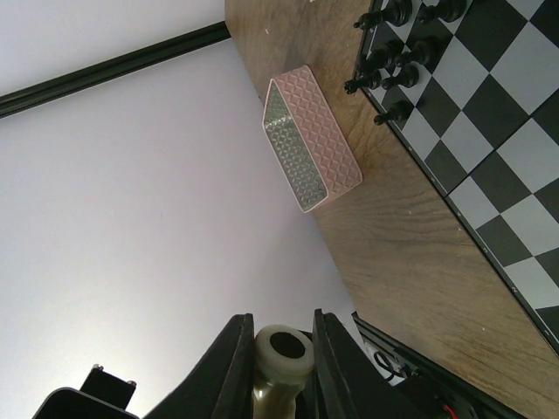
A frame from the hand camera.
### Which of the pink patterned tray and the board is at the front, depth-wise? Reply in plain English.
The board.

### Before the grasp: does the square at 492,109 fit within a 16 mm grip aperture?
no

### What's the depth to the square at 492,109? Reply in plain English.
193 mm, roughly.

